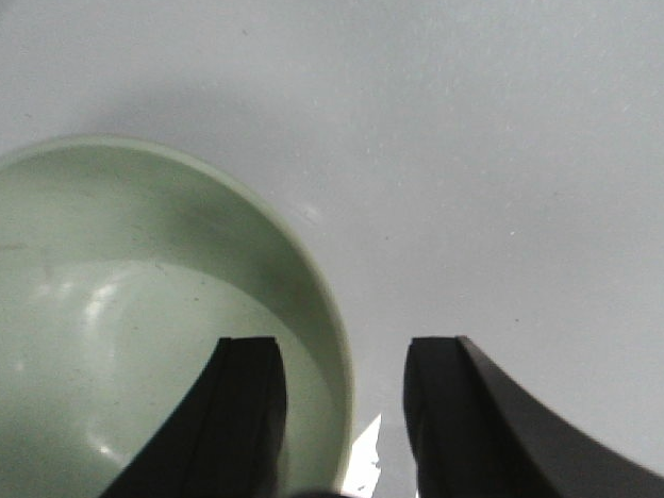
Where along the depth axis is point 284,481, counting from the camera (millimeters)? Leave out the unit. 169
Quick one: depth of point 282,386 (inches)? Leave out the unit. 4.1
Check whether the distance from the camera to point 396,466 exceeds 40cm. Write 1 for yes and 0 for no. 0
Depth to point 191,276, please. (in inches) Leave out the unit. 7.3
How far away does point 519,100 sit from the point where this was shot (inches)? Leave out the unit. 7.3
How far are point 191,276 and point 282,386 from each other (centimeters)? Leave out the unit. 9.1
